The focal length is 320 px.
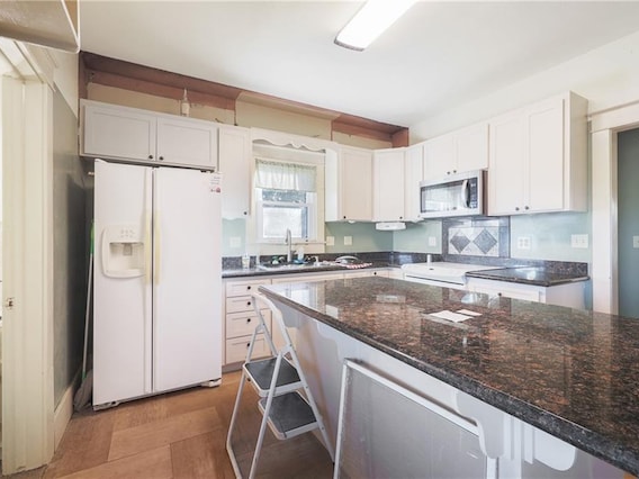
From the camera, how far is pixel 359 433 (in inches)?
53.5

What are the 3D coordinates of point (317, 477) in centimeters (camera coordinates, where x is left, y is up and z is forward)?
(0, -118, 162)

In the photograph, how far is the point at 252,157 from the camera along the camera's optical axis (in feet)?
10.8

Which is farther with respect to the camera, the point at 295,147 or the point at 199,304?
the point at 295,147

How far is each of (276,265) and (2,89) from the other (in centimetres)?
233

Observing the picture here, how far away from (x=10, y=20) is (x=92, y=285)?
2062 mm

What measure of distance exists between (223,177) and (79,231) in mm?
1194

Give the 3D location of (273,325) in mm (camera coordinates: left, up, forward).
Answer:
(417, -802, 3049)

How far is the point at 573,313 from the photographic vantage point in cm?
117

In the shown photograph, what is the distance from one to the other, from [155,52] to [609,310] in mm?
3999

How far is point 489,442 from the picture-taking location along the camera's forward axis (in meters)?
0.74

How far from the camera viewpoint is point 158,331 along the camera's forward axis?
244cm

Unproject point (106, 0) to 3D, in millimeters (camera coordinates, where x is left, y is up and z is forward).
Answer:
(1277, 1439, 2020)

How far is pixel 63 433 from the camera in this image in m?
2.06

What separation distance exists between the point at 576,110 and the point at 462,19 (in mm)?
1169

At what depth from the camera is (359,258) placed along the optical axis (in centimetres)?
423

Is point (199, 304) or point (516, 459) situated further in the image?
point (199, 304)

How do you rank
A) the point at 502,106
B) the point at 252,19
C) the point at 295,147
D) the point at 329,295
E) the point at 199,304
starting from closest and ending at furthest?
the point at 329,295
the point at 252,19
the point at 199,304
the point at 502,106
the point at 295,147

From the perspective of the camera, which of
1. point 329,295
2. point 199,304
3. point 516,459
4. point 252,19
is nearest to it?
point 516,459

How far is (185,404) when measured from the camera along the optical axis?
7.86 feet

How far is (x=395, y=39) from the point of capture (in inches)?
92.2

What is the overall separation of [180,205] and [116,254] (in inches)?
21.8

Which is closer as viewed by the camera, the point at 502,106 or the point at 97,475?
the point at 97,475
